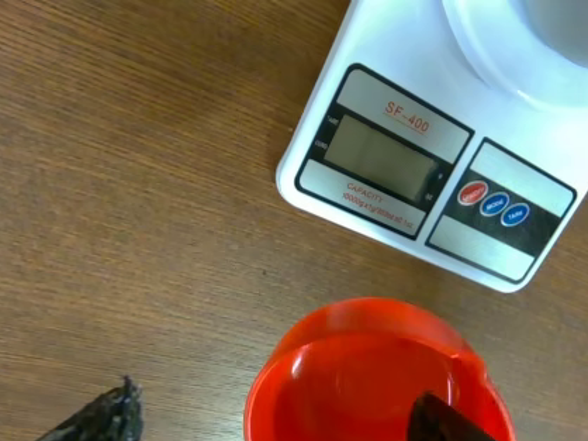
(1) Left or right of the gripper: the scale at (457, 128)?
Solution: With the gripper as reference, the scale sits to the right.
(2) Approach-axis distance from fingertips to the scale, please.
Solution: Projected onto the approach axis, the distance from the fingertips to the scale comes to 135 mm.
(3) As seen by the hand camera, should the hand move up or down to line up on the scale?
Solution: Per the wrist feed, pointing the jaws at the scale needs a move up.
